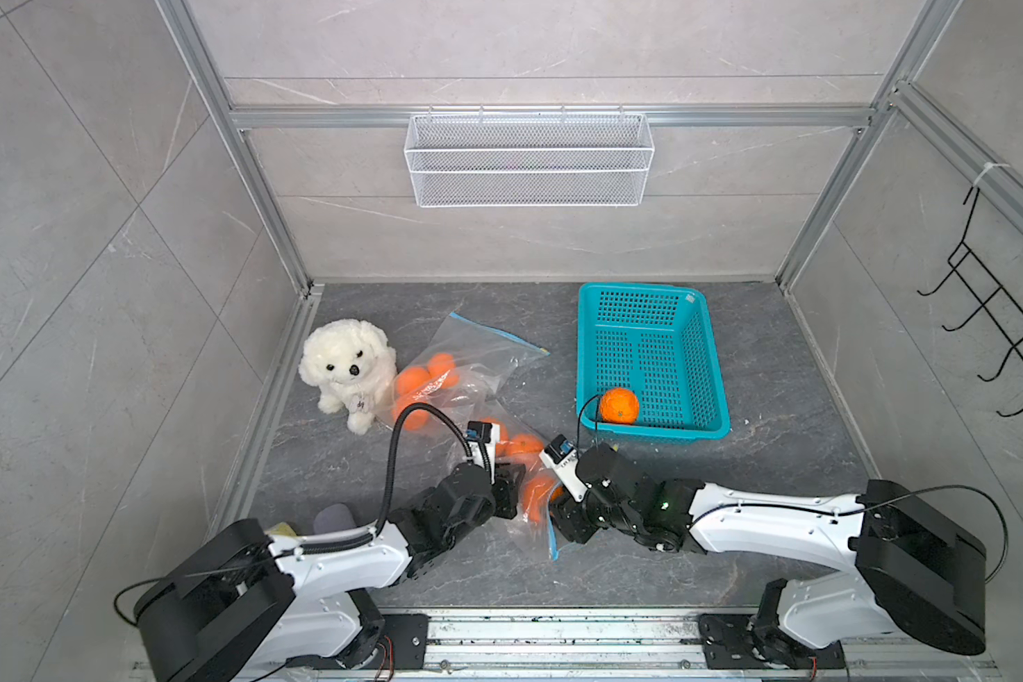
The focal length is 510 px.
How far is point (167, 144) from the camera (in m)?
0.80
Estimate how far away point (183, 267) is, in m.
0.84
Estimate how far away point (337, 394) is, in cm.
93.3
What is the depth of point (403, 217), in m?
1.13
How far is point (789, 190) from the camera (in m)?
1.08
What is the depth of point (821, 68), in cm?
89.0
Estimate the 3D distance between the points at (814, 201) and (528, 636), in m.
1.02
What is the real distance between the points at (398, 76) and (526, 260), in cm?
49.1
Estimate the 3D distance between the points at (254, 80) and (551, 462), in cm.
84.0
